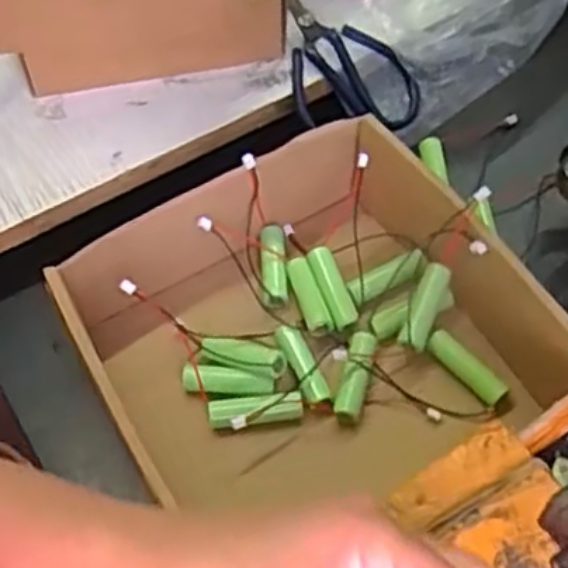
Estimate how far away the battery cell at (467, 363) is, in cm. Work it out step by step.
Edge pixels: (431, 335), (501, 399)
Physical span ≈ 5.0 cm
Span in pixels = √((501 - 431)² + (399 - 335)²) = 95 px
Focal length ≈ 890 px
Distance from the camera = focal length · physical span / span in pixels = 890 · 5.0 / 95 = 46.8 cm
